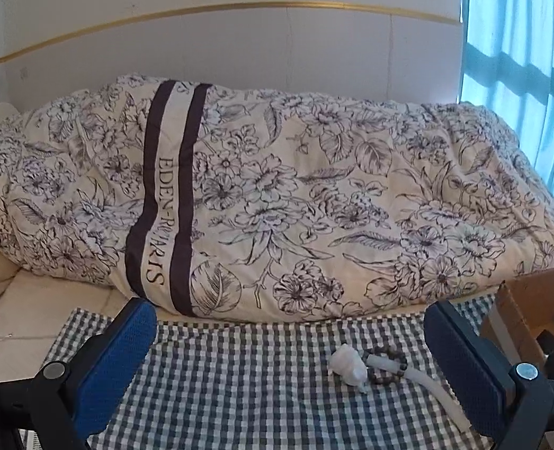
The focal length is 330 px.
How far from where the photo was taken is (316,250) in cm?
59.8

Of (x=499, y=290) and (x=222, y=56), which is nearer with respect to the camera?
(x=499, y=290)

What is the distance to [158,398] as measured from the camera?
0.428m

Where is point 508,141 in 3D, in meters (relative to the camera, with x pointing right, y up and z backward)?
(0.702, 0.246, -0.786)

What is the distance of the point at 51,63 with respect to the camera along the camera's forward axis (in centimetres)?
104.4

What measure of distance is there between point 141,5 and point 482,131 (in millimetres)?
1255

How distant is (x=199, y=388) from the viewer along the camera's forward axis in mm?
449

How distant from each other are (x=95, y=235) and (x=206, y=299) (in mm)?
245

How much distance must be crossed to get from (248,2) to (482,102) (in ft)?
3.736

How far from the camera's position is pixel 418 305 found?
573 mm

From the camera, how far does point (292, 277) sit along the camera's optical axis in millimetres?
556

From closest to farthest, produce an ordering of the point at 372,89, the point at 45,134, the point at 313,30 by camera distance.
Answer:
the point at 45,134 → the point at 313,30 → the point at 372,89

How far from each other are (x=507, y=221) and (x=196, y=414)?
700mm

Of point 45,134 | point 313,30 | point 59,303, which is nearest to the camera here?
point 59,303

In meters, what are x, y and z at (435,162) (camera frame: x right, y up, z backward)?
(0.377, 0.147, -0.703)

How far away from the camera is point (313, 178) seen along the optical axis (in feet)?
2.451

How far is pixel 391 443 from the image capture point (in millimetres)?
351

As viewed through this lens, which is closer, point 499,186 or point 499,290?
point 499,290

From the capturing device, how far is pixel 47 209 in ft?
1.926

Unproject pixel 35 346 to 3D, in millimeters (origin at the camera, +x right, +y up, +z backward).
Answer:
(-473, -243, -477)

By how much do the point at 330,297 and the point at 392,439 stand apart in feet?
0.855

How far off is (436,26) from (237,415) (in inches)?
55.23

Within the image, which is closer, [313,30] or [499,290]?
[499,290]
